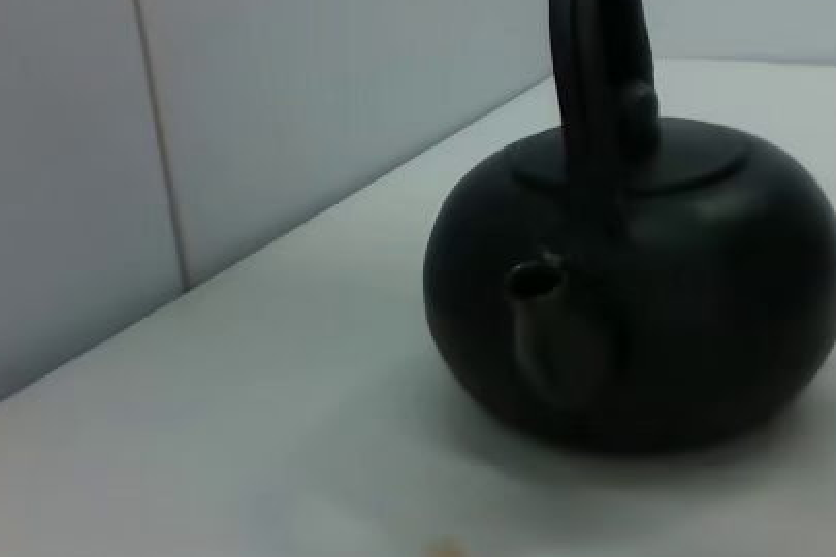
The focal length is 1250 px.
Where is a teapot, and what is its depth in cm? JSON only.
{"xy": [642, 293], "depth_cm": 34.5}
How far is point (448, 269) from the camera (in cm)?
39.1
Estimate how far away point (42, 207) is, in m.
0.493
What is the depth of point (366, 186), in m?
0.666
